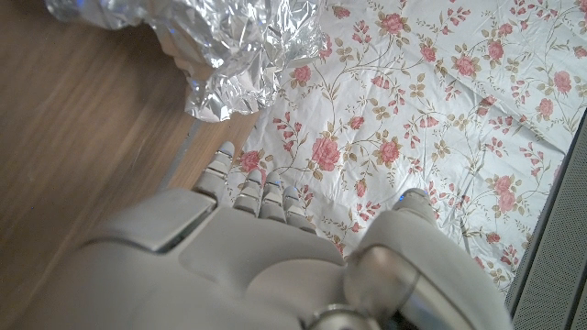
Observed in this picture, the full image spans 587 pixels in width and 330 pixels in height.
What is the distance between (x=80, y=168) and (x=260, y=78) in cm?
22.0

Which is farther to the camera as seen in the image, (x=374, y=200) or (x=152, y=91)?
(x=374, y=200)

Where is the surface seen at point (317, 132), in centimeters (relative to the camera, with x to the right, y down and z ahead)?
(5.6, -9.9, 55.2)

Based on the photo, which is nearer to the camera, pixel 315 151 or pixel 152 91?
pixel 152 91

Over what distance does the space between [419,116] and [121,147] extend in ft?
2.180

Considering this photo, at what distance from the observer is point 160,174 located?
9.30 inches

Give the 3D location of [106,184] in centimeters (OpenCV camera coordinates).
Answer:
(-15.8, 1.0, 16.9)

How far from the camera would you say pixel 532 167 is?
0.607m

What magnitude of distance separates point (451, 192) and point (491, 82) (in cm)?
32.3

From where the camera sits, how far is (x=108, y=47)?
0.121 metres

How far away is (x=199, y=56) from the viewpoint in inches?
4.25

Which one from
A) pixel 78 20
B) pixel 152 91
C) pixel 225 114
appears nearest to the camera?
pixel 78 20

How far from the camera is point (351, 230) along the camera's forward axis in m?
0.549

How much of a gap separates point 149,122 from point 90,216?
8.6 centimetres

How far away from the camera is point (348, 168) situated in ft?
1.836

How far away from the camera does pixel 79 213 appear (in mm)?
156

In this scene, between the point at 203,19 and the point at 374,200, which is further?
the point at 374,200

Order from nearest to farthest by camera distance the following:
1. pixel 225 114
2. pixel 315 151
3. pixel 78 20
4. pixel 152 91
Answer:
1. pixel 78 20
2. pixel 152 91
3. pixel 225 114
4. pixel 315 151

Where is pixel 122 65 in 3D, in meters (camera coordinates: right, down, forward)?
(-0.115, -0.065, 0.134)

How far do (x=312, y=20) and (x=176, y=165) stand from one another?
0.929 feet

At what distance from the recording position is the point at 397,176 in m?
0.563

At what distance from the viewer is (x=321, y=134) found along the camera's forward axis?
1.814 feet

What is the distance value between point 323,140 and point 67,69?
1.596ft
